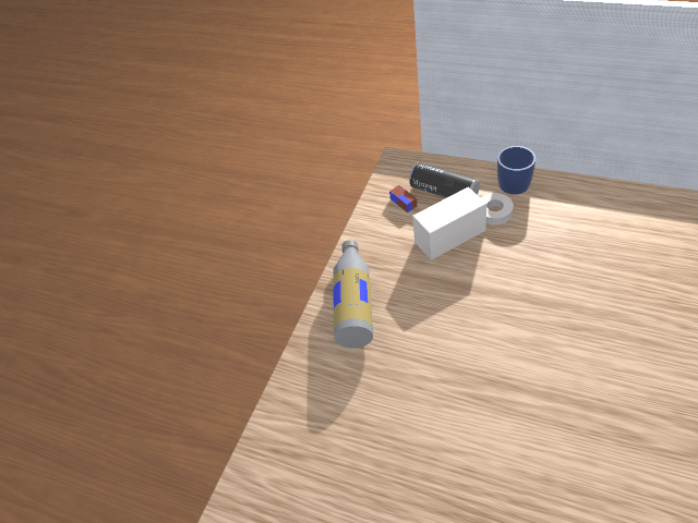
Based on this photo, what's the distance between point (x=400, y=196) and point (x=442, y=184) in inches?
3

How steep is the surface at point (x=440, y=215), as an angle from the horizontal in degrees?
0

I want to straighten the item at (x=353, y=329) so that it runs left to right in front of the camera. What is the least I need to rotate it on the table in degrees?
88

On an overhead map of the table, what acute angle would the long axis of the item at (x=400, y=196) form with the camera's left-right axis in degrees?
53

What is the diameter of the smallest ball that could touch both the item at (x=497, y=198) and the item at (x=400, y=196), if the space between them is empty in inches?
5

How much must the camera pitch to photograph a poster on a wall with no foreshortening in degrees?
49

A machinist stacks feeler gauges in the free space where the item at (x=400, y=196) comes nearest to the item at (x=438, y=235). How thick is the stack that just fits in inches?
3

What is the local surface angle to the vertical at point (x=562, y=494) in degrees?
90

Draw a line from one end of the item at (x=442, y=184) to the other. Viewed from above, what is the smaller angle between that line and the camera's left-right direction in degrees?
31

